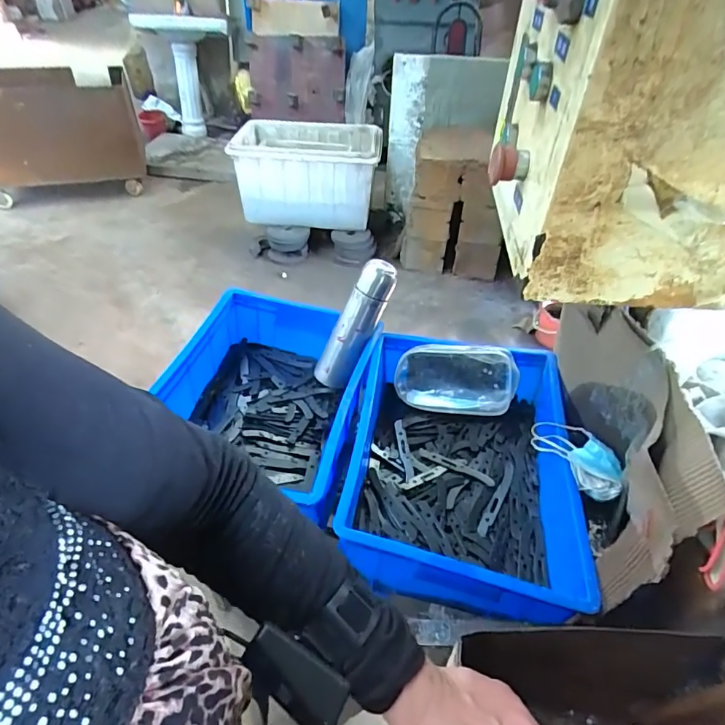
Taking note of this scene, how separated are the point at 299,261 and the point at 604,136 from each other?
6.744ft

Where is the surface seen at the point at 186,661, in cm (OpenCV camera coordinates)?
(-7.6, 12.8, 19.5)

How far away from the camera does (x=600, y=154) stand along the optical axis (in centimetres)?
34.6

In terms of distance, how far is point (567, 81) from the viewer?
14.01 inches

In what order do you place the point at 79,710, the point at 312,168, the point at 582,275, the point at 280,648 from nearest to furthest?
the point at 79,710, the point at 280,648, the point at 582,275, the point at 312,168

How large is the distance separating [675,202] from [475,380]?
0.439 meters

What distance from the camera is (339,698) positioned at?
0.932 feet

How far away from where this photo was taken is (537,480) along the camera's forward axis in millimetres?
712

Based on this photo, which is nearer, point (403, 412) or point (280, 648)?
point (280, 648)

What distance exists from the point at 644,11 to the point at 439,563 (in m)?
0.501

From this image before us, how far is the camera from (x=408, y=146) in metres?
2.348

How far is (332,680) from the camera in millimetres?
292

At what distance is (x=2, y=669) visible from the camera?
14.9cm

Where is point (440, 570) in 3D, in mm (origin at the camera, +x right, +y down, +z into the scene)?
(87, 233, 515)

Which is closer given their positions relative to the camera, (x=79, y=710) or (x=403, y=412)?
(x=79, y=710)

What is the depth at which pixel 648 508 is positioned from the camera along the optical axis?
45.1cm

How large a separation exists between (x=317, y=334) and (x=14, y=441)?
700mm

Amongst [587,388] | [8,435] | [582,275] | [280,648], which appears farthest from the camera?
[587,388]

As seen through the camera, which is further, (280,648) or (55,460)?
(280,648)

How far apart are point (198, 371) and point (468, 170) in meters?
1.491

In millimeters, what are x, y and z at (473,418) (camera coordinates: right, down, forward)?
(190, 96, 788)

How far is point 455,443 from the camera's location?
76.5 centimetres

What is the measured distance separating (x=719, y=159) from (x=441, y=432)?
0.520 m
